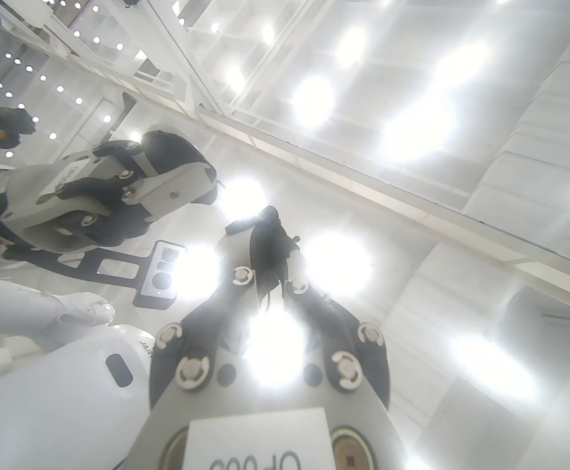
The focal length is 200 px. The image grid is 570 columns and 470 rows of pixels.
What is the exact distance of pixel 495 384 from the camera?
1486 millimetres

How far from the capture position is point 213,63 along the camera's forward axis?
399.9 cm

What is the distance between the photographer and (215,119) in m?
2.81

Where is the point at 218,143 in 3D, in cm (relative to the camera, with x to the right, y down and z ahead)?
(-105.0, -169.4, 373.5)

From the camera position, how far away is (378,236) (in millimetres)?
2670

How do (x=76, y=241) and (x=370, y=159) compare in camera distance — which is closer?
(x=76, y=241)

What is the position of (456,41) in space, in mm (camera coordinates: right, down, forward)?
(2444, -2577, 2658)

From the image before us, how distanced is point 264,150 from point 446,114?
2363 millimetres

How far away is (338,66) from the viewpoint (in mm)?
3242

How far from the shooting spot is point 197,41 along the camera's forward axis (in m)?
4.08

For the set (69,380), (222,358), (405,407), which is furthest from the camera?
(405,407)

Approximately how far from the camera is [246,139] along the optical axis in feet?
9.25

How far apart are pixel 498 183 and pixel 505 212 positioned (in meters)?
0.32

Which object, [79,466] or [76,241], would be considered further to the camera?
[79,466]

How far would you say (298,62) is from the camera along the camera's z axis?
341.4 centimetres

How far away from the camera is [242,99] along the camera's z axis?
3303 mm

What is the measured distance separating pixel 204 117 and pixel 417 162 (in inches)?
117.75

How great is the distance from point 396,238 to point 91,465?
117.06 inches

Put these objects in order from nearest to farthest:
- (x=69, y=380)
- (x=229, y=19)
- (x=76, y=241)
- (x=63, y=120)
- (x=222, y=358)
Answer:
1. (x=222, y=358)
2. (x=76, y=241)
3. (x=69, y=380)
4. (x=229, y=19)
5. (x=63, y=120)

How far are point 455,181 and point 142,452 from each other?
331.6 centimetres

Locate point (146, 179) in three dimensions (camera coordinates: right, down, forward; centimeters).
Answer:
(-10.2, -4.3, 15.9)

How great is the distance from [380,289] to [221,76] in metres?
4.64

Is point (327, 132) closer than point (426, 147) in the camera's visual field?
No
